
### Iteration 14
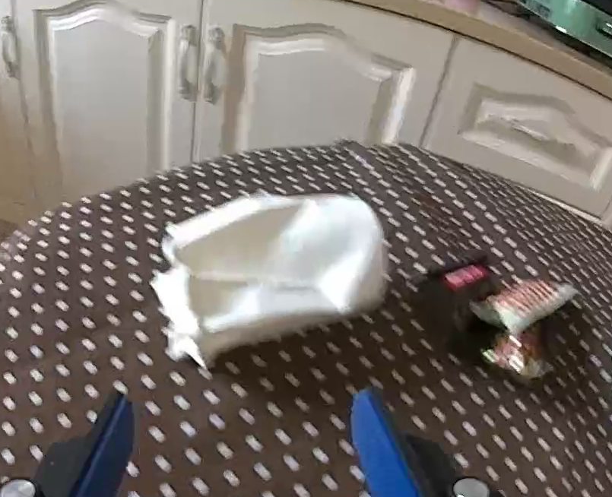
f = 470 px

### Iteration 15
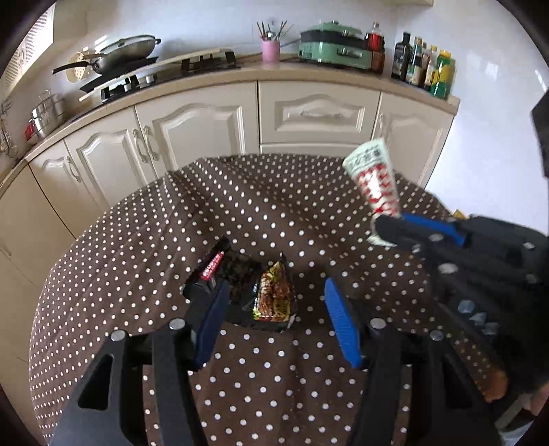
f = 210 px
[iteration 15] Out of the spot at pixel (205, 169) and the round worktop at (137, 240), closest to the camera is the round worktop at (137, 240).
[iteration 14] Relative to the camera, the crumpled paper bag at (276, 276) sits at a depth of one hundred eighty-five millimetres.
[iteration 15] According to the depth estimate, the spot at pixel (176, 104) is five hundred fourteen millimetres from the camera.
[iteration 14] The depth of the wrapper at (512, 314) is two hundred eight millimetres.
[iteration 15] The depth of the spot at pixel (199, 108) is five hundred forty-three millimetres.
